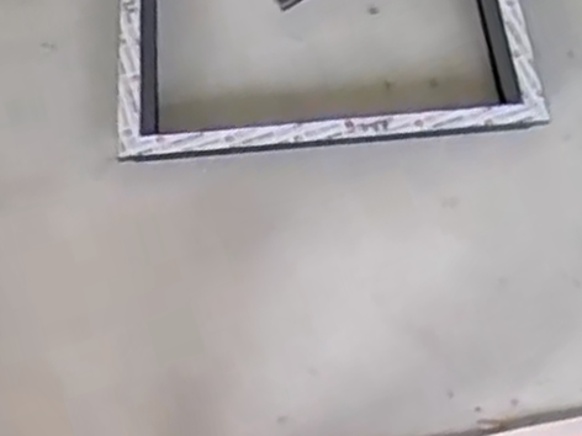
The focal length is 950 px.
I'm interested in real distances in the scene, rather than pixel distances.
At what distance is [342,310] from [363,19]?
58.9 cm

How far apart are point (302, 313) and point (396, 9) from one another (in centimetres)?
62.4

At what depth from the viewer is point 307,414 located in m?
1.386

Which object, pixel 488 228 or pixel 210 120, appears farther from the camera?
pixel 210 120

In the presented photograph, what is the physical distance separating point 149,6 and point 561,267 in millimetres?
870

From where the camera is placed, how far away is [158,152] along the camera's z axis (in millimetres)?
1564

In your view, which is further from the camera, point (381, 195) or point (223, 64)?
point (223, 64)

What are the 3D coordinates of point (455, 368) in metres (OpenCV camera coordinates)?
(0.246, 0.226, 1.429)

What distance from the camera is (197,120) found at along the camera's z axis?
1.678m

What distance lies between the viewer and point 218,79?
1.710 meters

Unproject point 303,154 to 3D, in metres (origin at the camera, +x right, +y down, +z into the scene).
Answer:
(0.021, -0.105, 1.573)

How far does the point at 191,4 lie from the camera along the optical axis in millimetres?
1777

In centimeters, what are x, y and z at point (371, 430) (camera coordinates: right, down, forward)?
(11.7, 30.9, 138.5)

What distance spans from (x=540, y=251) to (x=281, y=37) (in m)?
0.616

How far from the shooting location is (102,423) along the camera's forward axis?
1378 millimetres

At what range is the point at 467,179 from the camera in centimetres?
155.6

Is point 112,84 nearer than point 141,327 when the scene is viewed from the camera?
No

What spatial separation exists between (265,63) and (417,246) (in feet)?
1.509

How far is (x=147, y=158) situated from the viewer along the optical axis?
1.562 m

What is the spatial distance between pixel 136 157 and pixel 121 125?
0.219 ft

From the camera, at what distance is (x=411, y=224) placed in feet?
5.058
